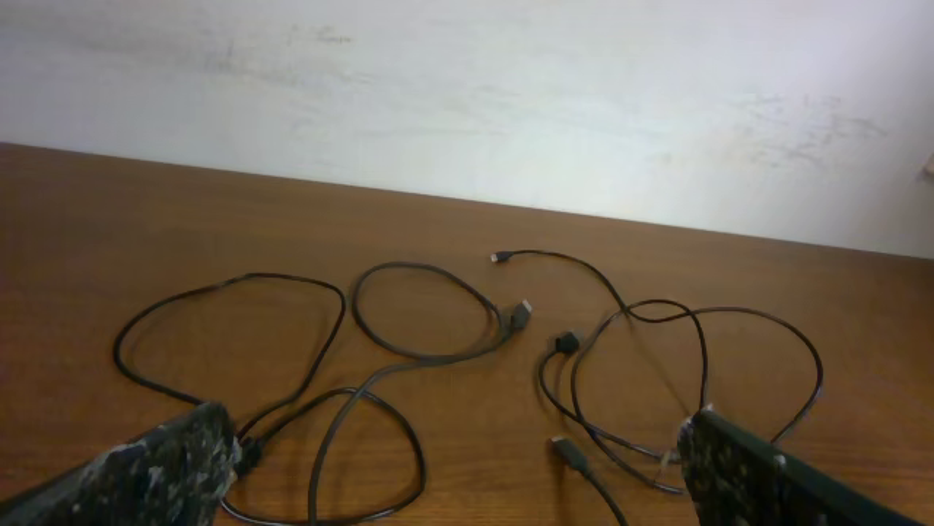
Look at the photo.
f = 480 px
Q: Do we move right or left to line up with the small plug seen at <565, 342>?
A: right
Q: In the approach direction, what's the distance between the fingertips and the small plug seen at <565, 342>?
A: about 26.2 centimeters
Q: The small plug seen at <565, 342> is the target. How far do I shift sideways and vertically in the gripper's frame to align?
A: 8.3 centimeters right, 16.5 centimeters down
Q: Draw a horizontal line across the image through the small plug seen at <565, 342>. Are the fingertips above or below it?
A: below
